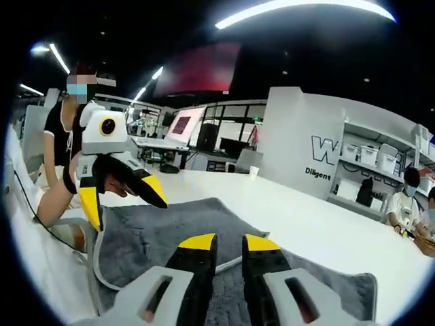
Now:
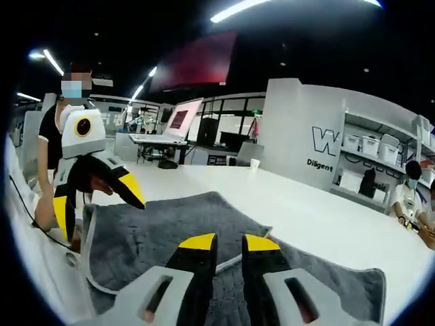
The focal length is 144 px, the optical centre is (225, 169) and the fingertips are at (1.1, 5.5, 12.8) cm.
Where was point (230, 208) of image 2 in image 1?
[230, 213]
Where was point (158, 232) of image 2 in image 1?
[163, 234]
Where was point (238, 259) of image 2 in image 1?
[238, 260]
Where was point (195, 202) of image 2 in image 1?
[197, 207]
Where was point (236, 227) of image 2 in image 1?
[235, 232]
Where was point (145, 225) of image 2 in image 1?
[150, 227]
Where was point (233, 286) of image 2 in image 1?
[233, 284]
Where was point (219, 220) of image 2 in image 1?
[219, 224]
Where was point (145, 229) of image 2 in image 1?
[151, 231]
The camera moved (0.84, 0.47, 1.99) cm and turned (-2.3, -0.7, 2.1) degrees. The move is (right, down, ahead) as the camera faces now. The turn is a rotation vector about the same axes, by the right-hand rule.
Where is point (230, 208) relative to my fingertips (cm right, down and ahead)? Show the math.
In image 1: (230, 213)
Lens distortion: small
Without the rotation = (230, 213) rotated by (2.3, 0.7, -2.1) degrees = (233, 207)
Shift in x = 233 − 230 = 3 px, too small to triangulate
Depth ≈ 34.7 cm
Right of the camera ≈ 1.4 cm
Down from the camera ≈ 9.5 cm
Offset = (right, down, depth) − fingertips = (1.4, 9.5, 34.7) − (1.1, 5.5, 12.8) = (0.3, 4.0, 21.9) cm
Between the fingers? no
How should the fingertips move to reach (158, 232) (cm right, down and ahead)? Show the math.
In image 1: (163, 234)
Lens distortion: too large to triangulate
Depth ≈ 20.1 cm
Right of the camera ≈ -10.9 cm
Down from the camera ≈ 10.3 cm
Offset = (right, down, depth) − fingertips = (-10.9, 10.3, 20.1) − (1.1, 5.5, 12.8) = (-12.0, 4.8, 7.3) cm
Between the fingers? no
